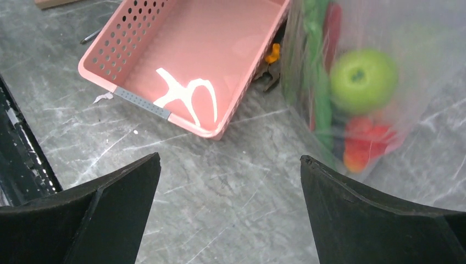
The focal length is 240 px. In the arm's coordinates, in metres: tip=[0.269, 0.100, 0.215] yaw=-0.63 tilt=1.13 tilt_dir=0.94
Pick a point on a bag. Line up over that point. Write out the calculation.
Bag: at (374, 51)
Spot straight below the gripper: (236, 180)
Offset right in the image ~ 0.158 m
Offset up in the image ~ 0.133 m
Image right, in the arm's axes = (cos(yaw), sin(yaw)) = (cos(-0.63), sin(-0.63)) = (0.808, -0.589)
Image up, in the arm's axes = (-sin(yaw), cos(yaw)) = (0.589, 0.808)
Move = offset right * image right + offset up * image up = 0.158 * (0.808, -0.589) + 0.133 * (0.589, 0.808) = (0.206, 0.014) m
New position = tip + move = (0.269, 0.100) + (0.206, 0.014) = (0.475, 0.114) m
Length of the move = sqrt(0.206**2 + 0.014**2) = 0.206 m
Lined up before the move (within 0.02 m)? 0.206 >= 0.02, so no
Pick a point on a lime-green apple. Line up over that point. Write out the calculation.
Lime-green apple: at (364, 70)
Spot straight below the gripper: (236, 180)
Offset right in the image ~ 0.143 m
Offset up in the image ~ 0.111 m
Image right, in the arm's axes = (cos(yaw), sin(yaw)) = (cos(-0.63), sin(-0.63)) = (0.808, -0.589)
Image up, in the arm's axes = (-sin(yaw), cos(yaw)) = (0.589, 0.808)
Move = offset right * image right + offset up * image up = 0.143 * (0.808, -0.589) + 0.111 * (0.589, 0.808) = (0.181, 0.005) m
New position = tip + move = (0.269, 0.100) + (0.181, 0.005) = (0.450, 0.105) m
Length of the move = sqrt(0.181**2 + 0.005**2) = 0.181 m
Lined up before the move (within 0.02 m)? 0.181 >= 0.02, so no
